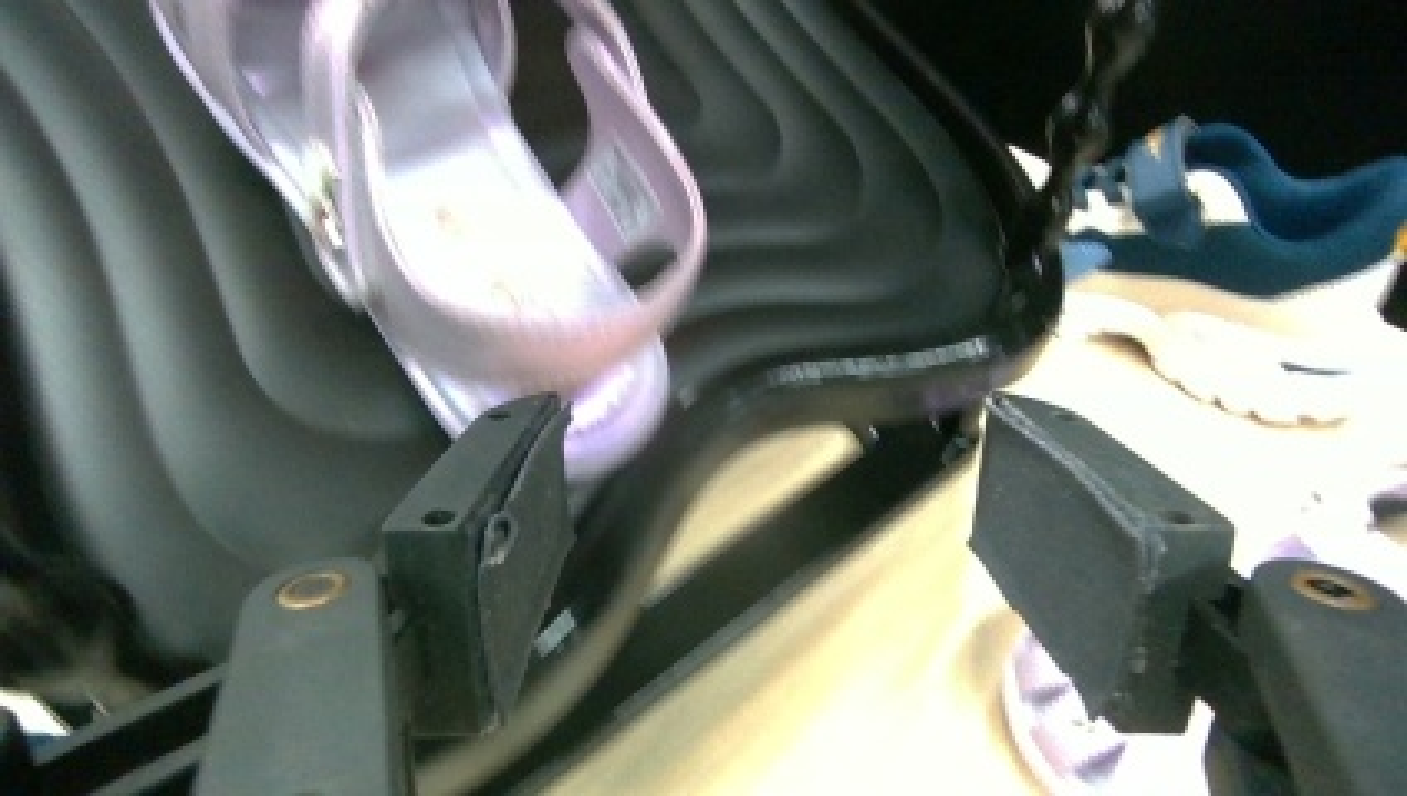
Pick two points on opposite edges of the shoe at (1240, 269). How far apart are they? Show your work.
Real size ≈ 12.0 cm
Endpoints: (1216, 402), (1263, 148)
Size in pixels = √((1263 - 1216)² + (402 - 148)²) = 258 px
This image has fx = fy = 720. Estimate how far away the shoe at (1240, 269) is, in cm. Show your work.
Depth = focal length · real size / size in pixels = 720 · 12.0 / 258 = 33.5 cm
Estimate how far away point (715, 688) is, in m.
0.238
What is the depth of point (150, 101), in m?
0.168
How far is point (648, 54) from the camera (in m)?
0.226
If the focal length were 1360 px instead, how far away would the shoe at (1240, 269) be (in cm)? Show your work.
Depth = focal length · real size / size in pixels = 1360 · 12.0 / 258 = 63.3 cm
